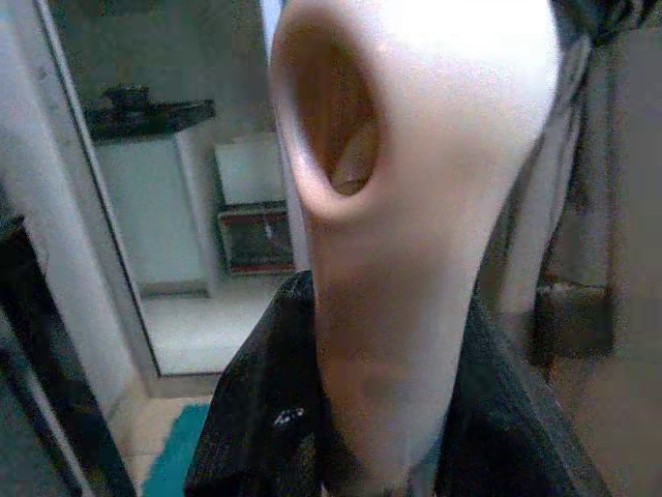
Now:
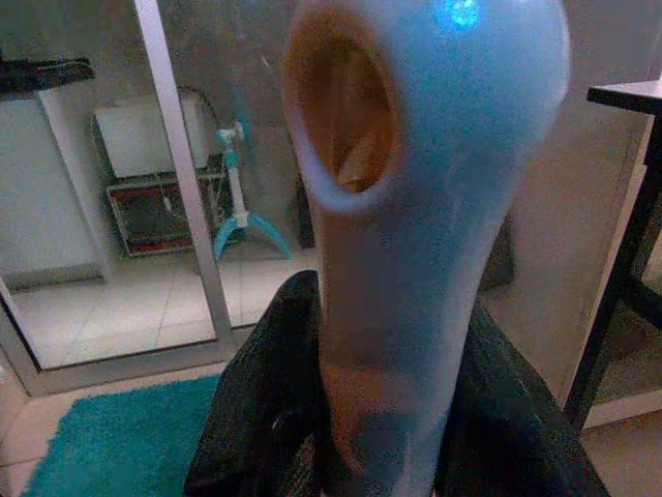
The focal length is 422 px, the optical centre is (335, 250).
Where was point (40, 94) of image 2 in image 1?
[175, 131]
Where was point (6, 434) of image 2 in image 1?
[131, 426]
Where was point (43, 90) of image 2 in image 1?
[177, 128]
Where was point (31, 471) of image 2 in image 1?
[148, 464]
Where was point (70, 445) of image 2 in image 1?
[180, 446]
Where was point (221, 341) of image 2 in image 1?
hidden
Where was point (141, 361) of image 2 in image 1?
hidden
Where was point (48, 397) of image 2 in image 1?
[165, 399]
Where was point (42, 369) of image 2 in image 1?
[162, 374]
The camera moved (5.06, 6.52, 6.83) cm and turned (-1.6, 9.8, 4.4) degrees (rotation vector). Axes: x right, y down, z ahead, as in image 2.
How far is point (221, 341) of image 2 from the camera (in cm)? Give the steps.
In image 1: hidden, so can't triangulate
Depth by eye ≈ 96.4 cm
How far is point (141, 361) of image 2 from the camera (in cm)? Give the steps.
In image 1: hidden, so can't triangulate
Depth by eye ≈ 94.4 cm
